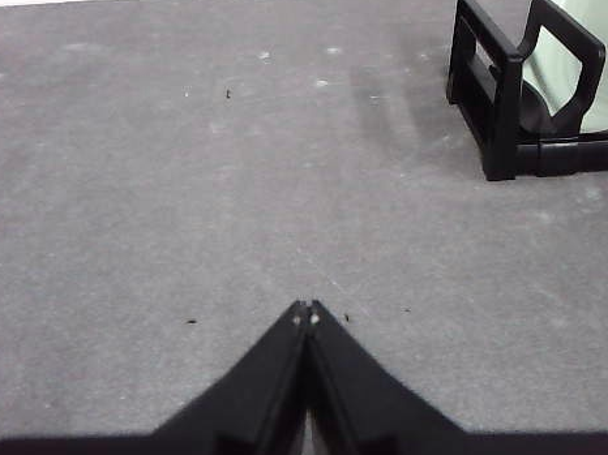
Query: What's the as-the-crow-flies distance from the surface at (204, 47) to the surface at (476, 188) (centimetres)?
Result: I'd say 32.1 cm.
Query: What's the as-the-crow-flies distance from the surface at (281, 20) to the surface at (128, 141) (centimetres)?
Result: I'd say 26.8 cm.
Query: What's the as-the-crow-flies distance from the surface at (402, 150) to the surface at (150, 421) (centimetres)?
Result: I'd say 23.6 cm.
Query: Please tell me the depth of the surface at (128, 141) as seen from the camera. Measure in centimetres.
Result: The depth is 41.5 cm.
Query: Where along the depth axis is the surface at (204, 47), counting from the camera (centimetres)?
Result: About 55.7 cm from the camera.
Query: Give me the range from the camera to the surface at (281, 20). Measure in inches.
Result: That's 24.0 in.
